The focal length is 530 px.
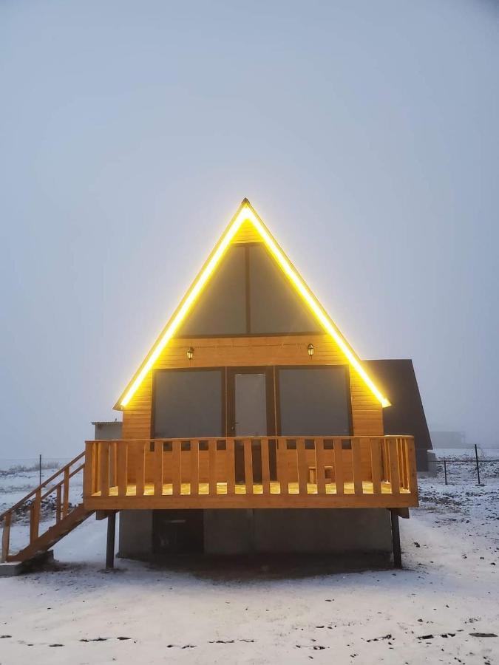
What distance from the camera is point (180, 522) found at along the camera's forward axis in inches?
427

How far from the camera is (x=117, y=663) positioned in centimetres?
537

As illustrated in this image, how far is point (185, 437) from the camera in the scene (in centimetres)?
1092

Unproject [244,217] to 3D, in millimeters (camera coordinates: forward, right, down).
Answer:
(11320, -112, -2478)

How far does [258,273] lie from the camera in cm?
1144

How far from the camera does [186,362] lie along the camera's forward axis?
1111cm

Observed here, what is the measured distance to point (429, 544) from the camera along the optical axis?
11898 mm

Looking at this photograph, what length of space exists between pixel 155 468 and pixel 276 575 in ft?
9.27

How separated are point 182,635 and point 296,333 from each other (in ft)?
20.7

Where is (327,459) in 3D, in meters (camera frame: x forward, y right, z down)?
(10.62, 1.58, 2.56)

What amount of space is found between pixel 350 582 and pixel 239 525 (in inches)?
121

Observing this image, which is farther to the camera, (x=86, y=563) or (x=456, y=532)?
(x=456, y=532)

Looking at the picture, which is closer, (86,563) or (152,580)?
(152,580)

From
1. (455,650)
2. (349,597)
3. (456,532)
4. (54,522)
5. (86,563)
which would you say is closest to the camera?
(455,650)

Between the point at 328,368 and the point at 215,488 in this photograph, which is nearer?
the point at 215,488

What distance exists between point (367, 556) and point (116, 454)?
5318 mm

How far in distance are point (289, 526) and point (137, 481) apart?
3.54 meters

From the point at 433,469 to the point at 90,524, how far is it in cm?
1958

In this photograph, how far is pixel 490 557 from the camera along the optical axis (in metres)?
10.3

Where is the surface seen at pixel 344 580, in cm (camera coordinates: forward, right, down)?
(848, 154, 400)

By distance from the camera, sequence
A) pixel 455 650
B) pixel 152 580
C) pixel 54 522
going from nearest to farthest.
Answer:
pixel 455 650 < pixel 152 580 < pixel 54 522

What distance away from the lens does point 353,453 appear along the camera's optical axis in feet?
29.1

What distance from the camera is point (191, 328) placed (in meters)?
11.2
